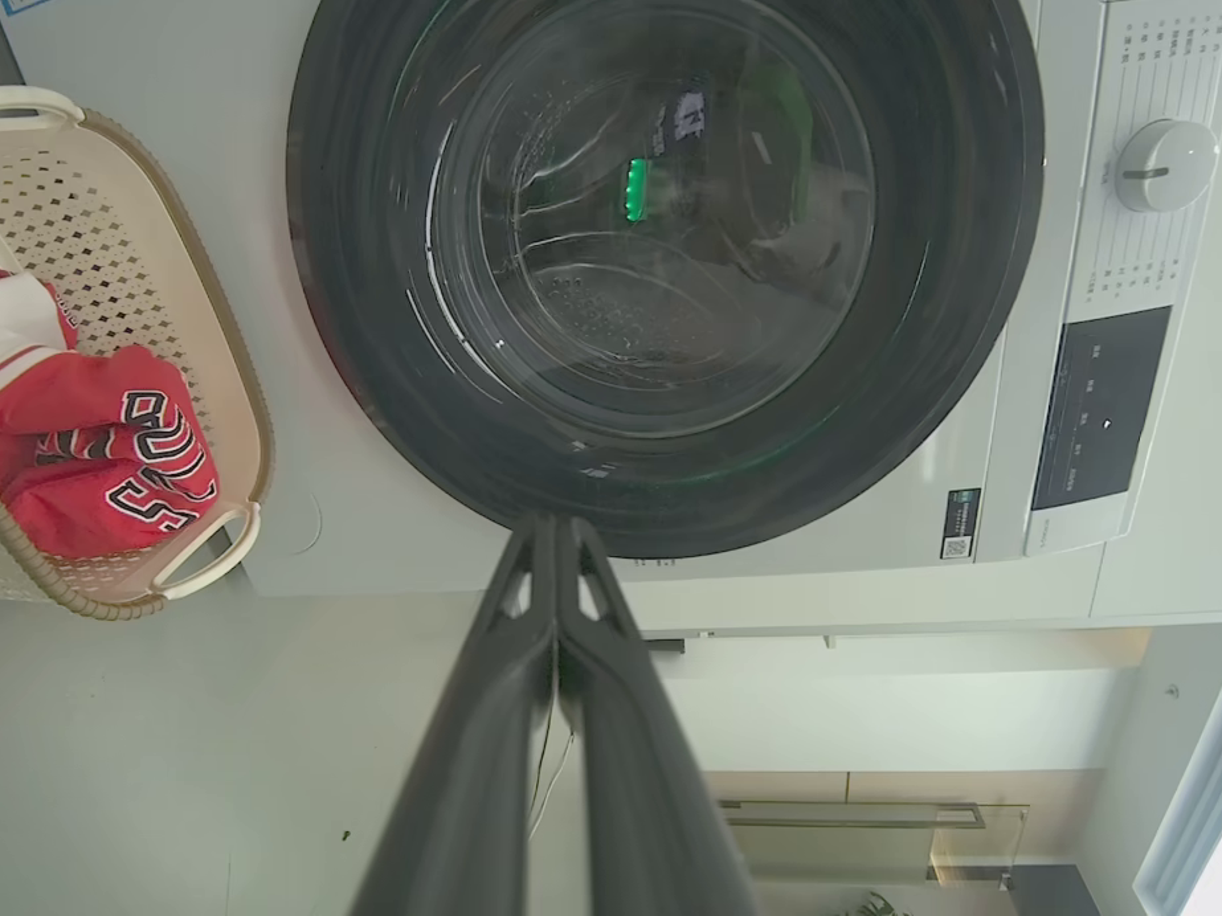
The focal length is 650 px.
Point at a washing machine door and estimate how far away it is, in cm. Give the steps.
Pixel: (662, 256)
Edges: (298, 260), (1025, 260)
Size in the image = 1025 - 298 = 727 px
Actual size ≈ 45.1 cm
Depth = focal length × actual size / size in the image = 650 × 45.1 / 727 = 40.3 cm
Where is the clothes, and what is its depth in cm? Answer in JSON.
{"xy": [74, 440], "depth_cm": 34.5}
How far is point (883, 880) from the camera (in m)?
3.355
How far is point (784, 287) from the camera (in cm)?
43.4
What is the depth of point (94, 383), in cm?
34.5
